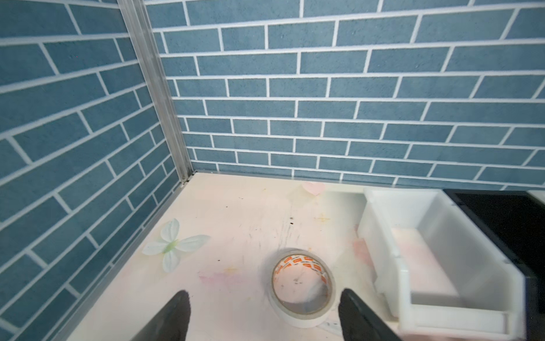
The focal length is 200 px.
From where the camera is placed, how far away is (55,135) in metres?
0.275

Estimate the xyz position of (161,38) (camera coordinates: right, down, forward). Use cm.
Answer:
(-22.1, -24.3, 39.1)

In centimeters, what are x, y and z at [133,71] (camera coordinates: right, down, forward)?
(-28.7, -18.8, 39.9)

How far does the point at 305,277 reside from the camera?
0.965ft

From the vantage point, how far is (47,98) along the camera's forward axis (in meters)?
0.265

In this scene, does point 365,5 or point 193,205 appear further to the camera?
point 193,205

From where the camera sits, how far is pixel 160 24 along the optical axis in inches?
14.89

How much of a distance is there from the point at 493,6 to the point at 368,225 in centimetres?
34.5

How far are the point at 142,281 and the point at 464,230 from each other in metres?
0.471

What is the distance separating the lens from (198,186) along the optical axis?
0.484 metres

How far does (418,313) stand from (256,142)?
38.7cm

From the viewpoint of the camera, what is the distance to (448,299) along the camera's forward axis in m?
0.268

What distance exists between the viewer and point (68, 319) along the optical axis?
0.284 metres

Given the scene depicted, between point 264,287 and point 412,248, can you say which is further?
point 412,248

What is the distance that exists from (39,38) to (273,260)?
1.449 feet

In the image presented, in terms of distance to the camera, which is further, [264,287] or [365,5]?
[365,5]

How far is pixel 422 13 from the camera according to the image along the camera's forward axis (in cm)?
32.1
